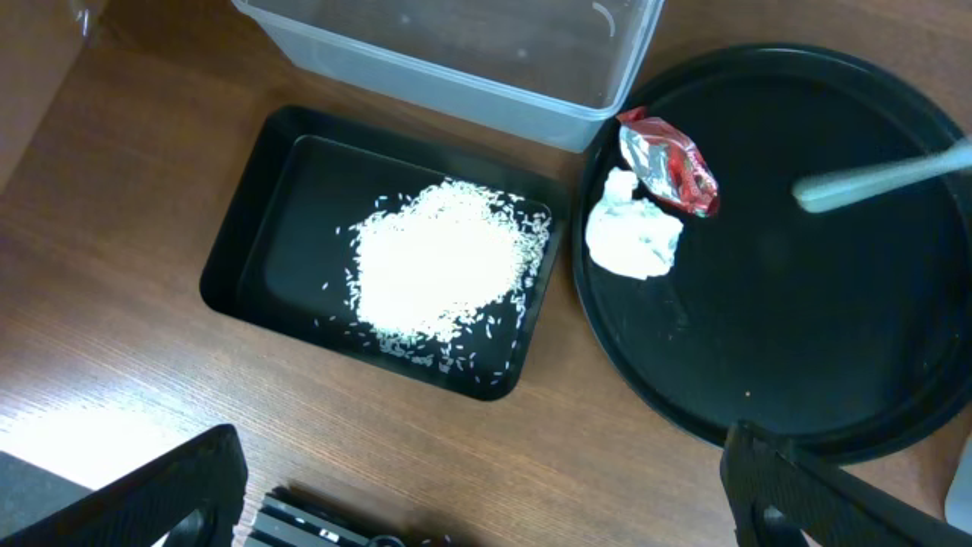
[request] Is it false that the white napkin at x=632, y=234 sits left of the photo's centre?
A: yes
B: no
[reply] A
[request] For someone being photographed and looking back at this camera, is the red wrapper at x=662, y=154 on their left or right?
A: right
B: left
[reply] B
